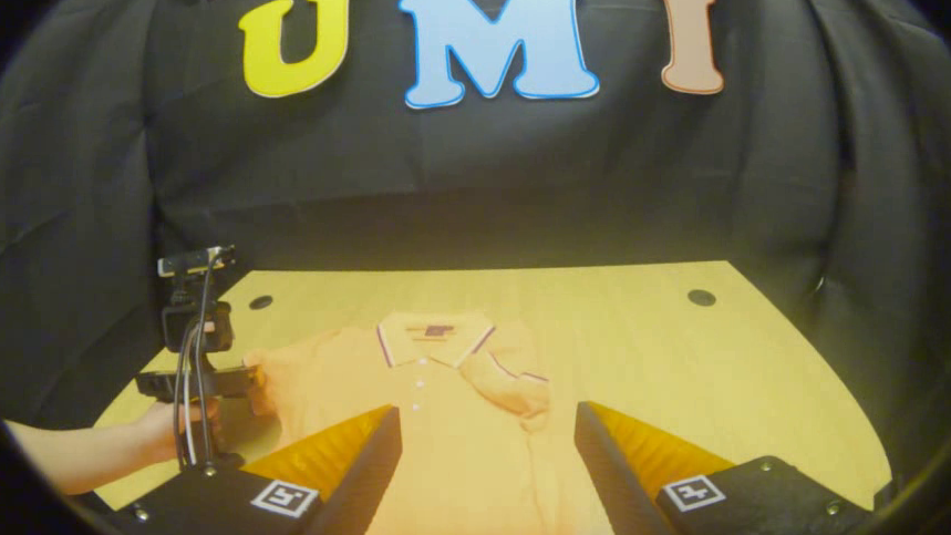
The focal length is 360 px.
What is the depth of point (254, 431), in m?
0.31
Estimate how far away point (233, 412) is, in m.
0.34
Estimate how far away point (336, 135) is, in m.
0.62
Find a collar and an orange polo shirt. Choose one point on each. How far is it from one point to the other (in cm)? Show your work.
Collar: at (422, 336), depth: about 49.5 cm
Orange polo shirt: at (456, 494), depth: about 26.3 cm
Difference across the image: about 13.9 cm
Depth difference = 49.5 - 26.3 = 23.2 cm
Total distance = sqrt(difference across the image^2 + depth difference^2) = sqrt(13.9^2 + 23.2^2) = 27.0 cm
